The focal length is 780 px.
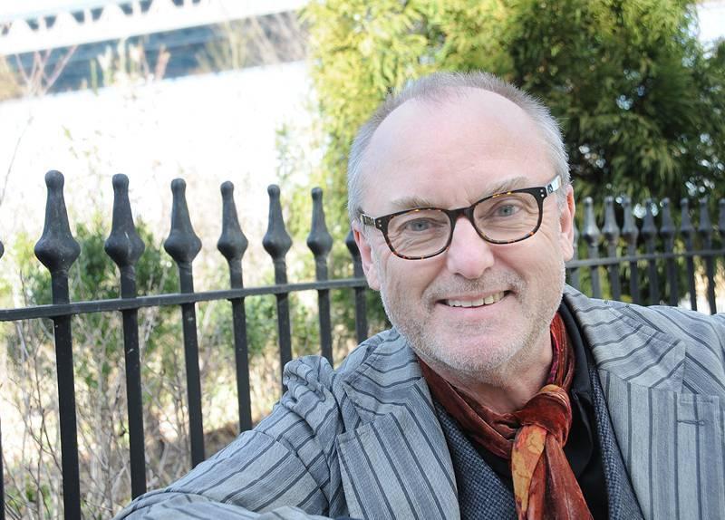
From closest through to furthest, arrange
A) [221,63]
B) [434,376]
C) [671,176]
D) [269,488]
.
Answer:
[269,488], [434,376], [671,176], [221,63]

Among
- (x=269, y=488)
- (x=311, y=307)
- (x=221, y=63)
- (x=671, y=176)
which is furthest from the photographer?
(x=221, y=63)

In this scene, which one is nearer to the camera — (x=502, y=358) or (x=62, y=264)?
(x=502, y=358)

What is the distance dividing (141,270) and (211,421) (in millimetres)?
1576

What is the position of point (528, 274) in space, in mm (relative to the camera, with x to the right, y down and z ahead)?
(374, 32, 1757)

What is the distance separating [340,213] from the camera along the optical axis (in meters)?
7.00

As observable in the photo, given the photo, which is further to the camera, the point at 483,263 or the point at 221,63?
the point at 221,63

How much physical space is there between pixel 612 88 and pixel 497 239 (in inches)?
198

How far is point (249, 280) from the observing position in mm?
7051

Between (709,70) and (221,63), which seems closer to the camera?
(709,70)

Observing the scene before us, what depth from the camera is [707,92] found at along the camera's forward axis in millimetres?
6777

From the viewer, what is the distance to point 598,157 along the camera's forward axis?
655 centimetres

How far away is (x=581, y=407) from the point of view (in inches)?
72.1

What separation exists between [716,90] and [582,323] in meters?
5.64

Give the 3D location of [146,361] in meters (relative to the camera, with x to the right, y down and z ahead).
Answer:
(-1.20, 0.56, 4.34)

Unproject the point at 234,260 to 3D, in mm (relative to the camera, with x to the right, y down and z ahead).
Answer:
(-452, 2, 2750)

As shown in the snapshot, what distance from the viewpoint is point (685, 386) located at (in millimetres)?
1798

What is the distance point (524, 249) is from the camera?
68.9 inches

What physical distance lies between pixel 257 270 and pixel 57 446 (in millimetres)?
3551

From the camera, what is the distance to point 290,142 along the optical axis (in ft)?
26.0

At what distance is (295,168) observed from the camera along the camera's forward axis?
7785mm

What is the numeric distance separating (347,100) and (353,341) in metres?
2.25

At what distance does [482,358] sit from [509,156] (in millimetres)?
468
